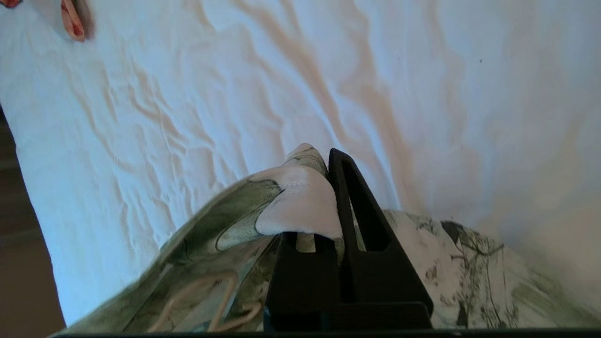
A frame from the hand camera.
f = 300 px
[request] Camera-to-spot at (188, 126) range?
[reply] Looks like 42 centimetres.
[request] Camera-to-spot at (471, 226) range?
[reply] Looks like 26 centimetres.
[request] Camera-to-spot at (336, 136) range?
[reply] Looks like 31 centimetres.
[request] Camera-to-spot at (343, 31) range?
[reply] Looks like 28 centimetres.
[request] Camera-to-spot at (12, 107) range?
[reply] Looks like 67 centimetres.
[request] Camera-to-spot at (353, 21) range?
[reply] Looks like 28 centimetres.
